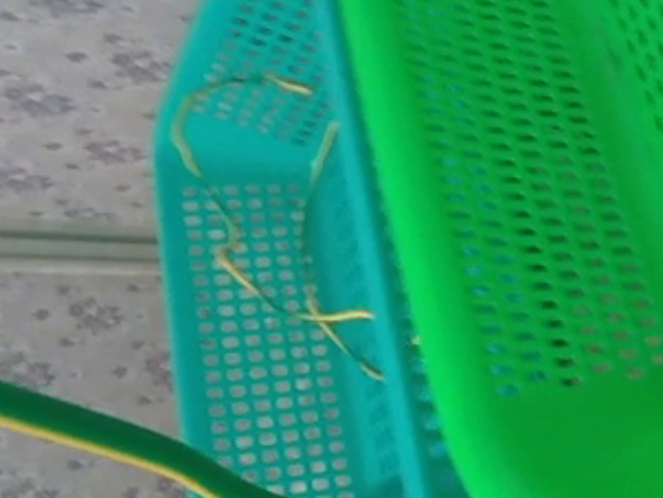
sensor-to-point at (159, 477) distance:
789 mm
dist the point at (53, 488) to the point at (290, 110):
409 mm
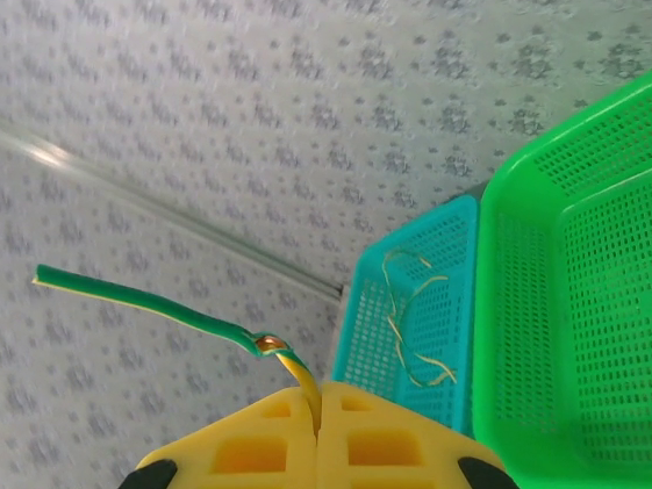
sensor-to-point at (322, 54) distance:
547 mm
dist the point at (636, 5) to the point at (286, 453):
531 mm
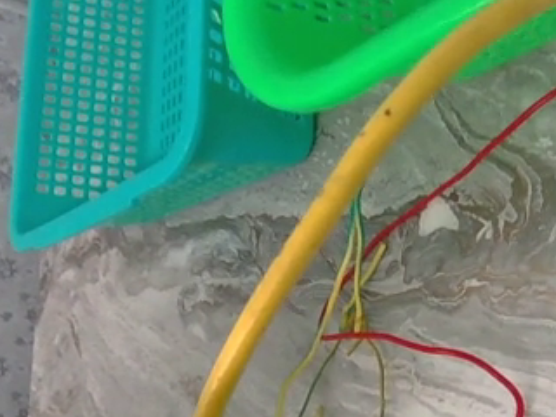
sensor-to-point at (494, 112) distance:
313 mm
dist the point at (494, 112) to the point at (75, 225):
235 mm
